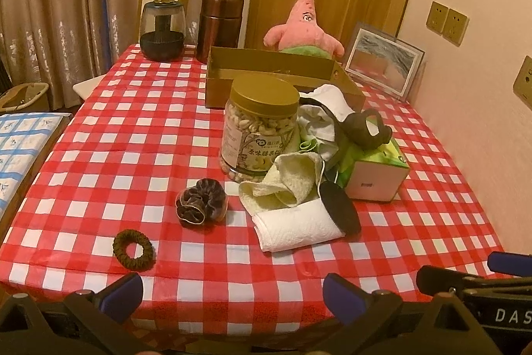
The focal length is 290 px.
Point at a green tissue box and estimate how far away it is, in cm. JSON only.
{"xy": [373, 175], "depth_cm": 37.8}
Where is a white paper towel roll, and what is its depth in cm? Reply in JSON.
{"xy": [304, 224], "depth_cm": 34.5}
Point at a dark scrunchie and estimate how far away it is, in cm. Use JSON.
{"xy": [127, 237], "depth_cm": 32.6}
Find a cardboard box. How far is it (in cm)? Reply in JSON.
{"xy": [306, 72], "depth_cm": 69.7}
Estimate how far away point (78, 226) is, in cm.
33.6
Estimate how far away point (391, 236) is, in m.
0.377
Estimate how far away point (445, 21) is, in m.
0.492
